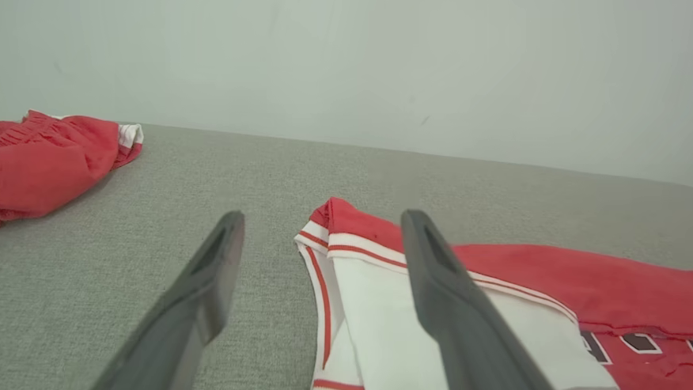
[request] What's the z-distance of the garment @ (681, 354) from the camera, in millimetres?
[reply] 255 mm
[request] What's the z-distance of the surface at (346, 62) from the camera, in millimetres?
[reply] 613 mm
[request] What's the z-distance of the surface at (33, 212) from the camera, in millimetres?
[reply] 250 mm
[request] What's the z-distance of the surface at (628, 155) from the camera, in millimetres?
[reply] 757 mm
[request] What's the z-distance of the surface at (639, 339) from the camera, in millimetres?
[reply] 263 mm
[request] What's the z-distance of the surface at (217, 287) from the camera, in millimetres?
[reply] 80 mm
